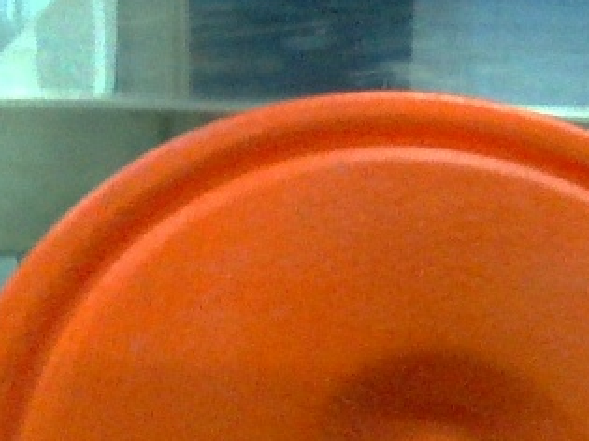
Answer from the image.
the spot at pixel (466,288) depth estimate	2.7 inches
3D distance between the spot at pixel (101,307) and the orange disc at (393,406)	1.1 inches
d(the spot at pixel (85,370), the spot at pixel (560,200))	1.8 inches
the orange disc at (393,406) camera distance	2.8 inches
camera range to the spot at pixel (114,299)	2.7 inches
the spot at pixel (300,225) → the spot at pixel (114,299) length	0.7 inches
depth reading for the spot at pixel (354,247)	2.8 inches
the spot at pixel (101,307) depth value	2.7 inches
